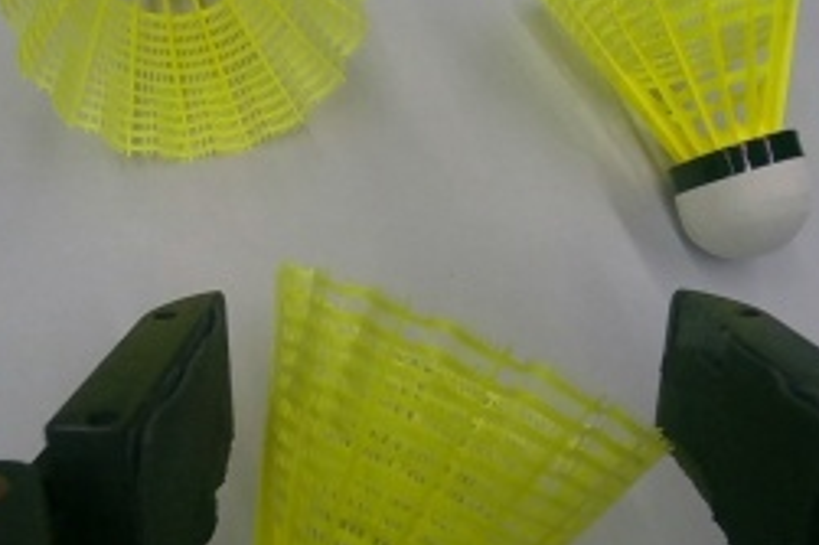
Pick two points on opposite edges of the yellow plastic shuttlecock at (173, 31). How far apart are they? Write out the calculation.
Real size ≈ 6.3 cm
Edge pixels: (17, 31), (363, 31)
Size in pixels = 363 − 17 = 346 px
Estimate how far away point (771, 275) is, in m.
0.165
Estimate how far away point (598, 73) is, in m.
0.179
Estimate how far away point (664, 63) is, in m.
0.147
